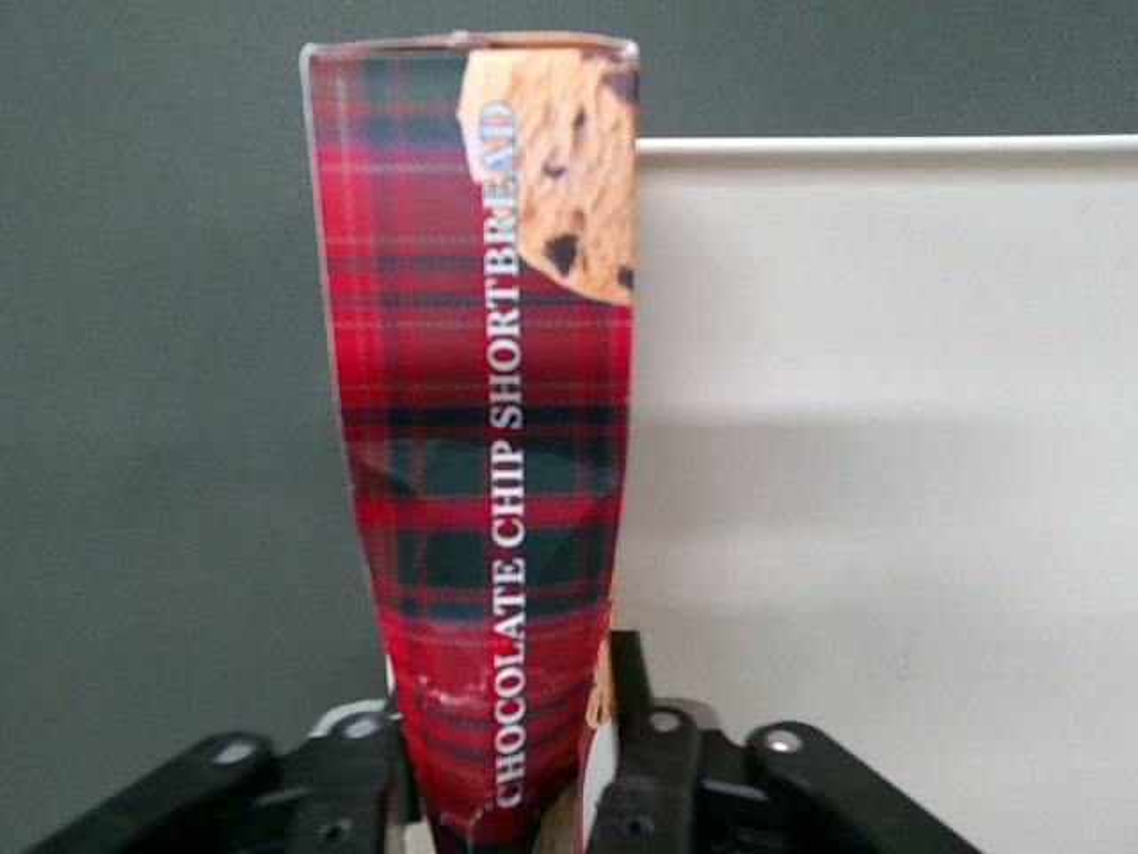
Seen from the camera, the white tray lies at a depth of 18 centimeters.
